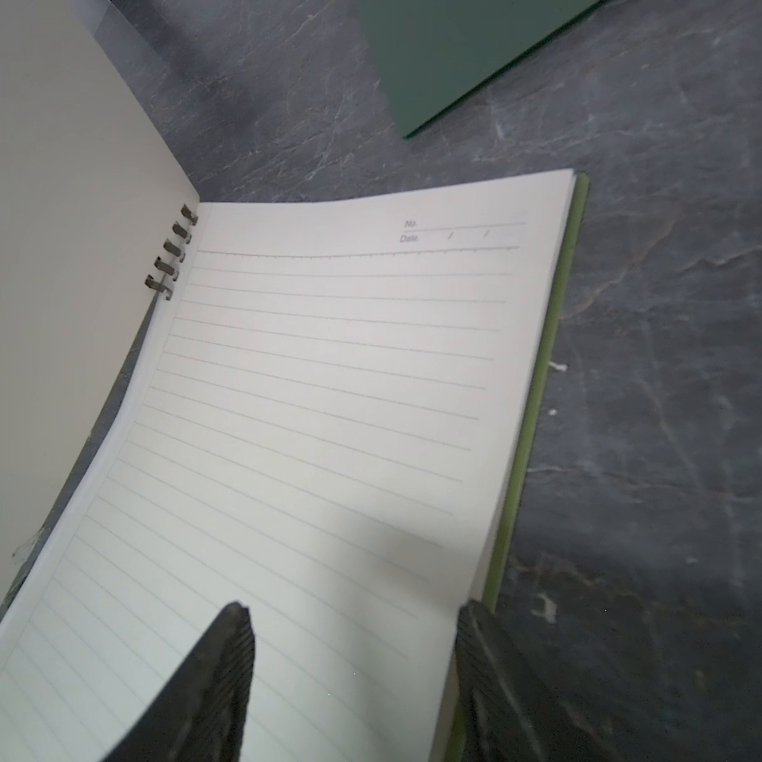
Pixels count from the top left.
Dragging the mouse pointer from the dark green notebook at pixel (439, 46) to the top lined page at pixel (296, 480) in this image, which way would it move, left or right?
left
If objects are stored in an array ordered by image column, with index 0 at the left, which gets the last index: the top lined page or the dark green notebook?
the dark green notebook
